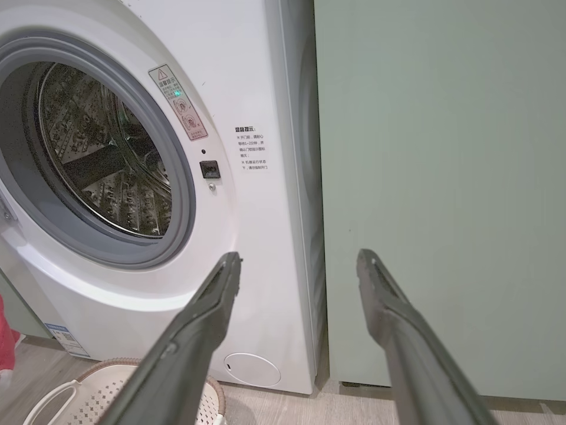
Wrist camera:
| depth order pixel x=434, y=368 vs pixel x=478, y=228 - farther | pixel x=478, y=228 |
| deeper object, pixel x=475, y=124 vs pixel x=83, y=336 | pixel x=83, y=336 |
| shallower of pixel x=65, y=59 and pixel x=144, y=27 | pixel x=144, y=27 |
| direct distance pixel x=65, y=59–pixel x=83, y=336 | 569mm |
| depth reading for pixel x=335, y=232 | 353mm |
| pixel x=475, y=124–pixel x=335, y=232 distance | 183mm |
